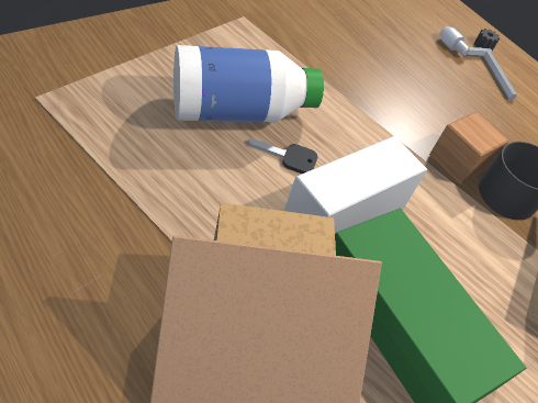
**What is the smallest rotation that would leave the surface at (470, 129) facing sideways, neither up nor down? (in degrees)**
90

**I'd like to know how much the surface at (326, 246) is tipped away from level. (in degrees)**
0

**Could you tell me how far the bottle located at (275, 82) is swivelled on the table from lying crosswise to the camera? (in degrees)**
10

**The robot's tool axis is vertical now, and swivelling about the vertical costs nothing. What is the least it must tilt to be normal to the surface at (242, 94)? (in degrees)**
64

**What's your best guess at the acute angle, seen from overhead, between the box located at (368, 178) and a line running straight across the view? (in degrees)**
34

